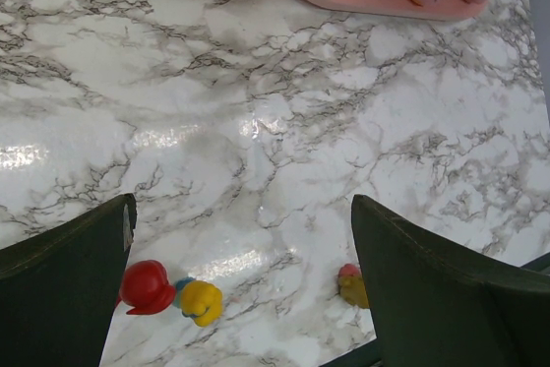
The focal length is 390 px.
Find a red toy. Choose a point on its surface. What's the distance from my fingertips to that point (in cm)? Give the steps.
Where the fingertips would meet: pixel (241, 203), depth ≈ 14.9 cm
Red toy: pixel (148, 290), depth ≈ 26.0 cm
Forward = object depth - fingertip depth = 26.0 - 14.9 = 11.1 cm
Right of the fingertips ≈ -6.8 cm
Down from the fingertips ≈ 7.3 cm
Straight-line distance = √(forward² + right² + down²) = √(11.1² + (-6.8)² + 7.3²) = 14.9 cm
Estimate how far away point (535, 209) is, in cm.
61.2
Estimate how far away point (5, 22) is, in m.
0.274
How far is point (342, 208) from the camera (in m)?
0.413
